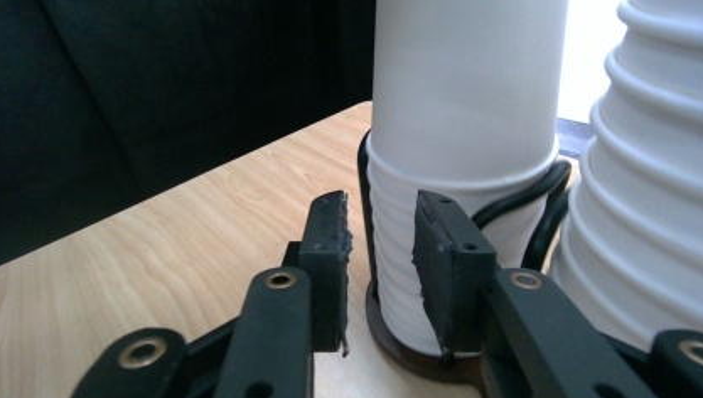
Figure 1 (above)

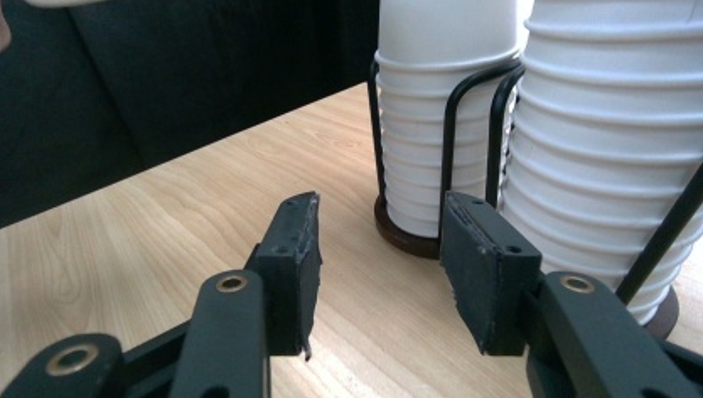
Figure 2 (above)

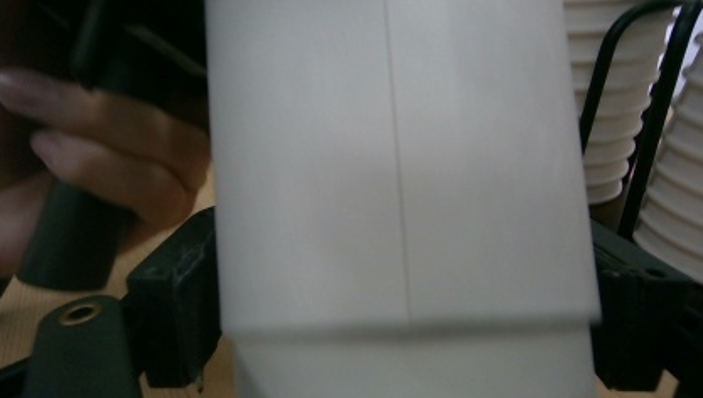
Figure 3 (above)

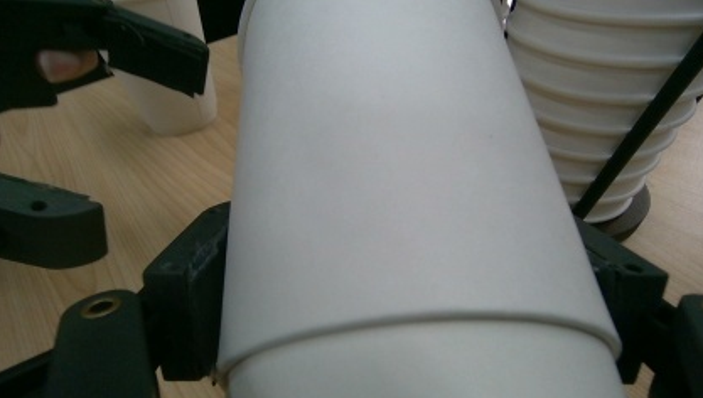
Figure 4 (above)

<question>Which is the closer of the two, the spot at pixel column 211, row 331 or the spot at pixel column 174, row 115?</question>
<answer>the spot at pixel column 211, row 331</answer>
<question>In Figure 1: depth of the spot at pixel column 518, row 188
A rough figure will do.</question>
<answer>14 centimeters</answer>
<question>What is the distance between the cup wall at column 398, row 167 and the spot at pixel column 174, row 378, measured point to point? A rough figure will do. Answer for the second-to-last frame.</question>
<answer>5 centimeters</answer>
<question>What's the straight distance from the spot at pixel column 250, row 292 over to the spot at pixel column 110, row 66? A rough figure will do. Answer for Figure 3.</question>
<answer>9 centimeters</answer>
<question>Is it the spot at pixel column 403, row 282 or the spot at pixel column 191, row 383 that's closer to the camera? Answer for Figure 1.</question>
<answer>the spot at pixel column 191, row 383</answer>
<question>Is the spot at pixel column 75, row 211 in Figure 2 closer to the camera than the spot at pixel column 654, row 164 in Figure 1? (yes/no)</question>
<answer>no</answer>
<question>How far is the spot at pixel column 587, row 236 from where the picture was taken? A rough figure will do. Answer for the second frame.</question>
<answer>16 centimeters</answer>
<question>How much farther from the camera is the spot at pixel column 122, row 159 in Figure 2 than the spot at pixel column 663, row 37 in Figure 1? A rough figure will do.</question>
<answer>100 centimeters</answer>
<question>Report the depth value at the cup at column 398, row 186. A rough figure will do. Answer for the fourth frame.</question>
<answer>6 centimeters</answer>
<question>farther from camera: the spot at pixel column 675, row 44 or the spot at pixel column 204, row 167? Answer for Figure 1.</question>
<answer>the spot at pixel column 204, row 167</answer>
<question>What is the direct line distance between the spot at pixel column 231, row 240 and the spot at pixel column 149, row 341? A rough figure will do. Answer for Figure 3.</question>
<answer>2 centimeters</answer>
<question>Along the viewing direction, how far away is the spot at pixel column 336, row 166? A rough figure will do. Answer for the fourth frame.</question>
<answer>6 centimeters</answer>
